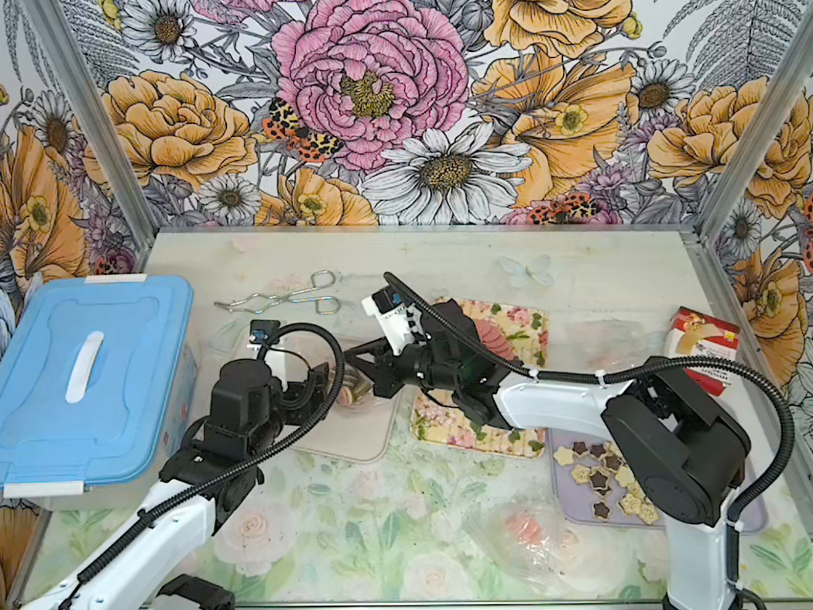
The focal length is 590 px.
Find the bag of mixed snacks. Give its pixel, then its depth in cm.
(533, 538), 80.4 cm
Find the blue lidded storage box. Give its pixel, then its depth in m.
(89, 402), 0.784 m
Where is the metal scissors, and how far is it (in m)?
(326, 305), 1.122 m
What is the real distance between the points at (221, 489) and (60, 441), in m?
0.299
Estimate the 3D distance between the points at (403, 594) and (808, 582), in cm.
55.9
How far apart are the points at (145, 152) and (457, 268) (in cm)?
64.6
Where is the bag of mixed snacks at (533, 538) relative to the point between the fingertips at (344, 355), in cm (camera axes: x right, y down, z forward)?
26.5, 24.0, -7.8
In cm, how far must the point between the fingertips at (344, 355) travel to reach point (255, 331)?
19.1
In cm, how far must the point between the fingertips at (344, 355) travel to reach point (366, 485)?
20.2
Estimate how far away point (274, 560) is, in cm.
82.5
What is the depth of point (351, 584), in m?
0.808
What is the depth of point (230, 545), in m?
0.836
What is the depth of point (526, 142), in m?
1.121
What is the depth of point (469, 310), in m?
1.104
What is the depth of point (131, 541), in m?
0.511
